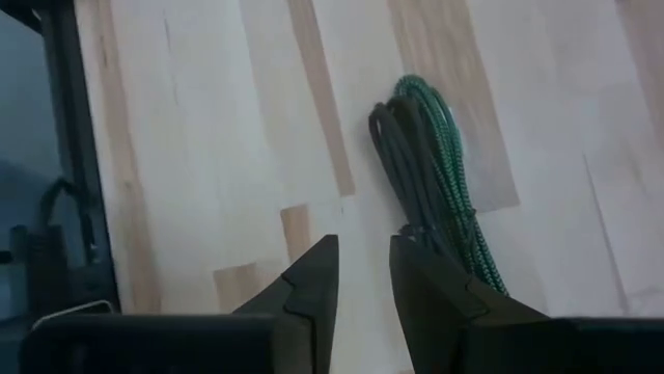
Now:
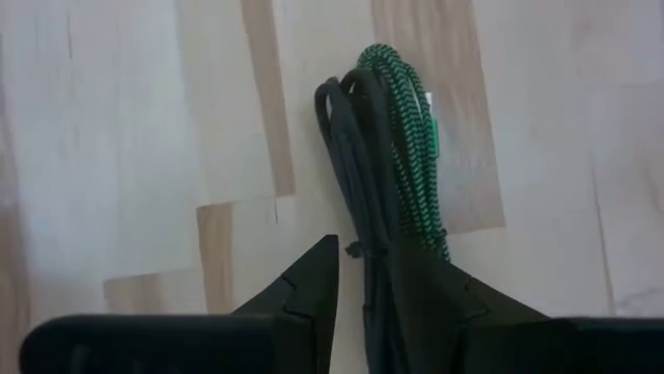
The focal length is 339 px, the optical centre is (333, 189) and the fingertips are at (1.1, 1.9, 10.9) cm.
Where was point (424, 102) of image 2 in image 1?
[448, 115]
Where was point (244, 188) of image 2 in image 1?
[314, 192]
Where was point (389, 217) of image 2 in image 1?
[432, 202]
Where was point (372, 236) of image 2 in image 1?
[421, 217]
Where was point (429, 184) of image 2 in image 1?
[458, 175]
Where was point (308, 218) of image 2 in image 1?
[367, 211]
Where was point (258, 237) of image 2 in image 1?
[329, 228]
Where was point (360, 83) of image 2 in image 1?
[400, 104]
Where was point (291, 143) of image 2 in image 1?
[347, 155]
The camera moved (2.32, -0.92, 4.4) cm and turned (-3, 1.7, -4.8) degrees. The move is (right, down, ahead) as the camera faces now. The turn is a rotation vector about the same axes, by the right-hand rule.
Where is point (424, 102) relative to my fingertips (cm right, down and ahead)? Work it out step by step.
In image 1: (448, 115)
Lens distortion: small
With the camera's turn undone = (448, 115) rotated by (3, -1.7, 4.8) degrees = (445, 107)
Parallax in x = 445 - 424 = 21 px
Pixels from centre = 445 - 333 = 112 px
Depth = (focal length * move right - pixels from centre * move ahead) / parallax = (339 * 2.32 - 112 * 4.4) / 21 = (786.48 - 492.8) / 21 = 293.68 / 21 = 14.0 cm
Right of the camera = (x - centre x) * depth / focal length = (424 - 333) * 14.0 / 339 = 3.8 cm
Down from the camera = (y - centre y) * depth / focal length = (102 - 189) * 14.0 / 339 = -3.6 cm
From the fingertips = (right, down, depth) - fingertips = (3.8, -3.6, 14.0) - (1.1, 1.9, 10.9) = (2.7, -5.5, 3.1) cm
Is that point where the fingertips would close? no
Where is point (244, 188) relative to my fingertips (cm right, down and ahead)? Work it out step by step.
In image 1: (314, 192)
Lens distortion: small
With the camera's turn undone = (314, 192) rotated by (3, -1.7, 4.8) degrees = (304, 172)
Parallax in x = 304 - 244 = 60 px
Pixels from centre = 304 - 333 = -29 px
Depth = (focal length * move right - pixels from centre * move ahead) / parallax = (339 * 2.32 - (-29) * 4.4) / 60 = (786.48 - (-127.6)) / 60 = 914.08 / 60 = 15.2 cm
Right of the camera = (x - centre x) * depth / focal length = (244 - 333) * 15.2 / 339 = -4.0 cm
Down from the camera = (y - centre y) * depth / focal length = (188 - 189) * 15.2 / 339 = 0.0 cm
From the fingertips = (right, down, depth) - fingertips = (-4.0, 0.0, 15.2) - (1.1, 1.9, 10.9) = (-5.1, -1.9, 4.3) cm
Is that point where the fingertips would close? no
